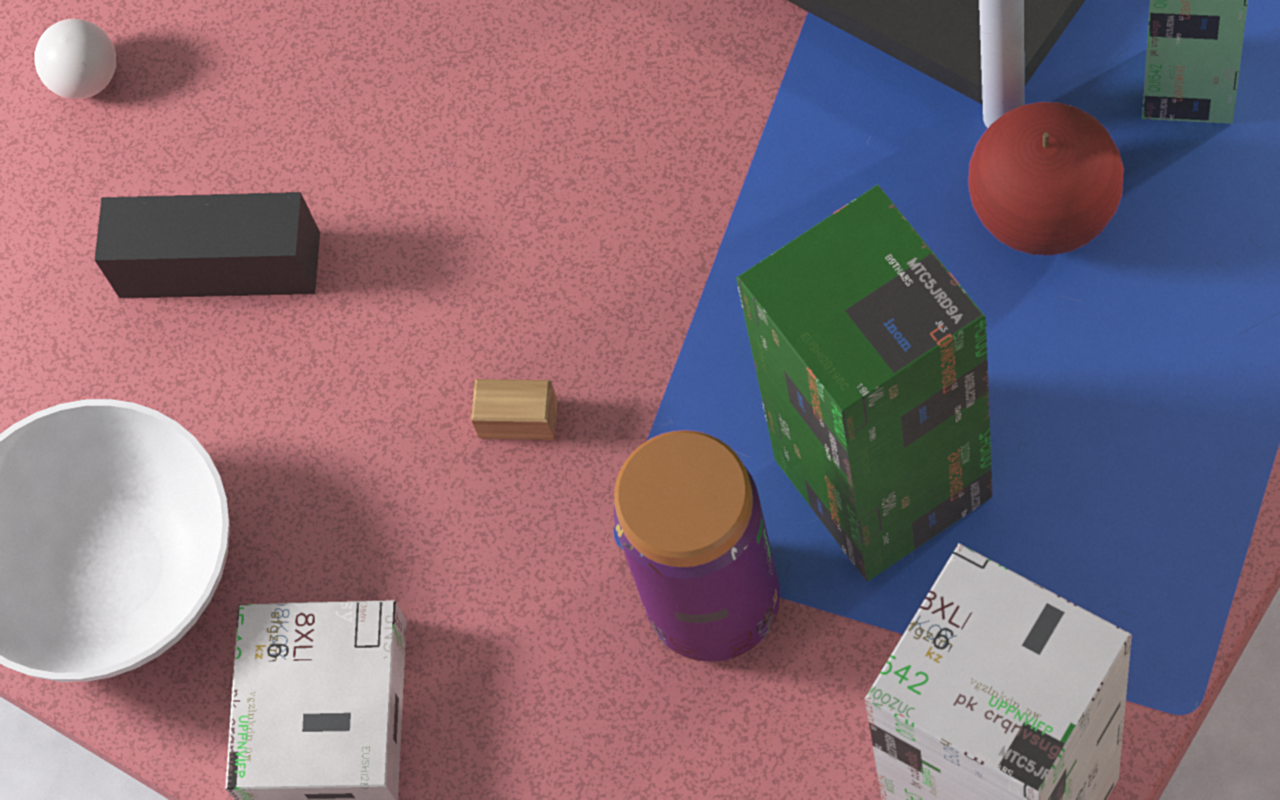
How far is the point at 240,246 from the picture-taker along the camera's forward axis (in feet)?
4.698

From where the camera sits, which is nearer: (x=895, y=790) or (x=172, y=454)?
(x=895, y=790)

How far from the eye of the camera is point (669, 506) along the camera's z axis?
1.253 meters

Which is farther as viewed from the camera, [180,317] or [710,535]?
[180,317]

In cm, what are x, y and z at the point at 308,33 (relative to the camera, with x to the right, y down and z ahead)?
(-16.6, -18.4, 152.4)

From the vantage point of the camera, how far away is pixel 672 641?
135.1cm

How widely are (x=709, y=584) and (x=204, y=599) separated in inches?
9.52

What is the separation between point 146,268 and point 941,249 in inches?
14.87

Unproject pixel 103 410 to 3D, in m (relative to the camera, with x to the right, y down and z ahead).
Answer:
(-0.249, 0.005, 1.409)

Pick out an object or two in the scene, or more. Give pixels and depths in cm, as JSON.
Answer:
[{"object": "bowl", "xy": [104, 538], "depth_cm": 142.4}, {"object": "box", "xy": [999, 694], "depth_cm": 114.1}]

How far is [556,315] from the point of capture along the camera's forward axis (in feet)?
4.745

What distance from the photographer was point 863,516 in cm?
130.2

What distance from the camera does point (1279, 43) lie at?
1457 mm

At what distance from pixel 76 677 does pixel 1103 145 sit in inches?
20.54

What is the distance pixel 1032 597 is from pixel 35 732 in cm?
116.4

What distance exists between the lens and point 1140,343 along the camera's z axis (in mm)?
1405

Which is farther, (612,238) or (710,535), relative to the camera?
(612,238)

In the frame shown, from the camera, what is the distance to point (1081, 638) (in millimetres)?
1146
